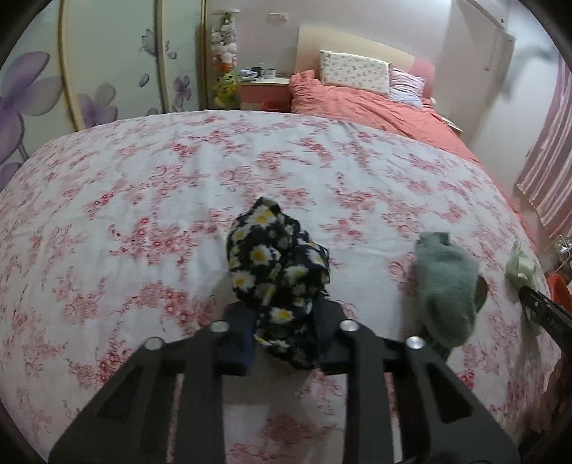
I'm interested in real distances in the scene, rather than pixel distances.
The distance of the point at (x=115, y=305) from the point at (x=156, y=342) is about eight centimetres.
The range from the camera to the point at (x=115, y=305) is eleven centimetres.
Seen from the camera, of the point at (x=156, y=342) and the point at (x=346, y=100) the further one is the point at (x=346, y=100).
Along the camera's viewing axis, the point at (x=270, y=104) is one hundred sixty-one centimetres out.
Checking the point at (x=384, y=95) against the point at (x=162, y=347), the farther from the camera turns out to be the point at (x=384, y=95).
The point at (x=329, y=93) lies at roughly one hundred twenty-eight centimetres from the camera.
